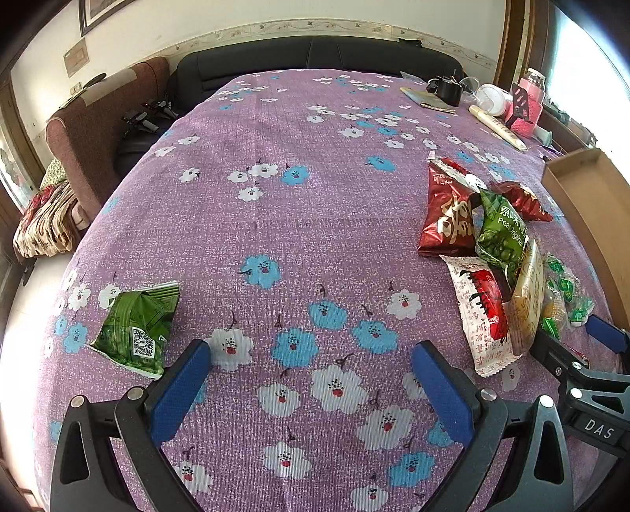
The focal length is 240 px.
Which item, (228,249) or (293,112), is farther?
(293,112)

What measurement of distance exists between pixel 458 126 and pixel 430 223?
294 mm

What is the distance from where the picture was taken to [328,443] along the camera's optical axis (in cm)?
8.8

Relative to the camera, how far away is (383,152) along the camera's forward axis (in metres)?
0.216

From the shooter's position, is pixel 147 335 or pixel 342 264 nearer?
pixel 147 335

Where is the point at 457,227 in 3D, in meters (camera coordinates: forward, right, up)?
(0.131, 0.093, 0.028)

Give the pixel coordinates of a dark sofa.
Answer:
(315, 51)

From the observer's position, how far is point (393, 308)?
4.96 inches

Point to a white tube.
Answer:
(498, 126)

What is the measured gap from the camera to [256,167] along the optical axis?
0.650ft

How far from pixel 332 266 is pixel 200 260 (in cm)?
8.2

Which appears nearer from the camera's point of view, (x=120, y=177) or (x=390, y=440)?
(x=390, y=440)

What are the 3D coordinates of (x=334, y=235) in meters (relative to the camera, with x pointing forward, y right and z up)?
(0.154, 0.015, 0.023)

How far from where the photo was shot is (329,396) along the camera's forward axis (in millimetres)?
101

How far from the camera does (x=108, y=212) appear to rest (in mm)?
167

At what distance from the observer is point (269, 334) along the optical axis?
0.386 ft

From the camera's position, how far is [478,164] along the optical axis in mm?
221

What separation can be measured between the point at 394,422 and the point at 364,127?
28.8 centimetres

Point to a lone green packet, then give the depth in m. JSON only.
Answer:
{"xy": [136, 329], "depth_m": 0.089}

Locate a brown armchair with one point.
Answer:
(91, 118)

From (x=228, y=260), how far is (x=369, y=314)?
8.8cm
